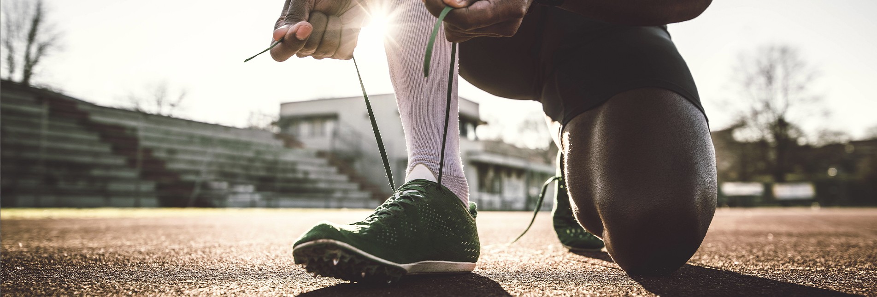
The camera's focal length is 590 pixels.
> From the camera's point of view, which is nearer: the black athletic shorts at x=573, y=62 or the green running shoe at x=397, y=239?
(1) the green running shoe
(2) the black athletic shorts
1
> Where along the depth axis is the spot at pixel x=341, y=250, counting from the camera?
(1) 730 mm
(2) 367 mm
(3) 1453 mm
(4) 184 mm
1
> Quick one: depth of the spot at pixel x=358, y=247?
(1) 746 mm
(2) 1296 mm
1
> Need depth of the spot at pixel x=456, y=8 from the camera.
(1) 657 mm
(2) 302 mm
1
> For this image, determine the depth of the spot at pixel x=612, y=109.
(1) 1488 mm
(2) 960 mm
2
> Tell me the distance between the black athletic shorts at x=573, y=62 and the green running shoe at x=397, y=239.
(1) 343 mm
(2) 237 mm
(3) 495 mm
3
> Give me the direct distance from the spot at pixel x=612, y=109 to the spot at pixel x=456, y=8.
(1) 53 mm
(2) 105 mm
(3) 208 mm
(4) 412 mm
4
